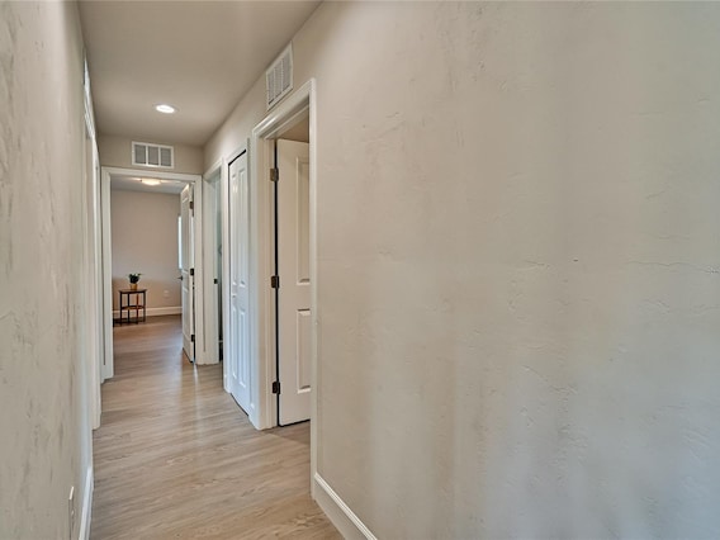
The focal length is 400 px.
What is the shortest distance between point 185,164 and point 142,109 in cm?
107

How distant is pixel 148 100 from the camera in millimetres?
3047

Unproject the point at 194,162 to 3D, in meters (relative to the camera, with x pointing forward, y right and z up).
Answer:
(4.33, -1.82, 1.18)

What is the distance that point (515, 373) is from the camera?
1.06 m

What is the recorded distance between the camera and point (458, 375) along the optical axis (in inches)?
48.7

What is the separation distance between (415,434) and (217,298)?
3.61 meters

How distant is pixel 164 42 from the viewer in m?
2.22

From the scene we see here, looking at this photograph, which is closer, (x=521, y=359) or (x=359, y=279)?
(x=521, y=359)

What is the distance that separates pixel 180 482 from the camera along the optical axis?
2.23 metres

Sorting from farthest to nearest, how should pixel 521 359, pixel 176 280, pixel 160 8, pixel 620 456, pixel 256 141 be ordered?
pixel 176 280, pixel 256 141, pixel 160 8, pixel 521 359, pixel 620 456

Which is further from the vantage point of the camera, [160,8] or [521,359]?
[160,8]

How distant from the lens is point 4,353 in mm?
639

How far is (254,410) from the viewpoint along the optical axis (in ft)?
9.67

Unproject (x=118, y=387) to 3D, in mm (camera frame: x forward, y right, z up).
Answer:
(3692, -2286, -1108)

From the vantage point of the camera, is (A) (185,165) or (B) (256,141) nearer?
(B) (256,141)

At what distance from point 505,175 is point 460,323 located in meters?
0.45

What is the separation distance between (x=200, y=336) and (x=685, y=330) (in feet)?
14.7

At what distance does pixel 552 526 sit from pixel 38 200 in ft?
4.76

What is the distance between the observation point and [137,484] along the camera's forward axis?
2196 mm

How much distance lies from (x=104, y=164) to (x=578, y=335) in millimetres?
4369

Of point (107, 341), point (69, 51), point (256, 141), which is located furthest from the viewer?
point (107, 341)

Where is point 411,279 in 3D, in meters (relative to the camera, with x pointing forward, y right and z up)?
(1.43, 0.18, -0.03)

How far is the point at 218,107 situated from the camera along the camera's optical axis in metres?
3.22
